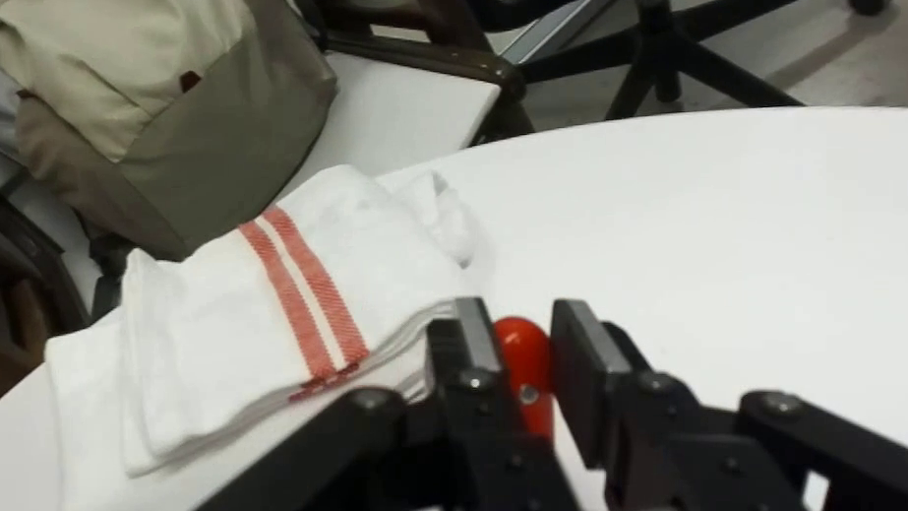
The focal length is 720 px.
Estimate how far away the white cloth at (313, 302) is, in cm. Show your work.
Real size: about 20.4 cm
Opposite edges: (61, 445), (466, 216)
Size in pixels = sqrt((466 - 61)^2 + (445 - 216)^2) = 465 px
Distance = focal length * real size / size in pixels = 720 * 20.4 / 465 = 31.6 cm
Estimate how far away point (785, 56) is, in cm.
128.7
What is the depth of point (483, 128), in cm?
65.8
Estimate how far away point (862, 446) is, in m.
0.11
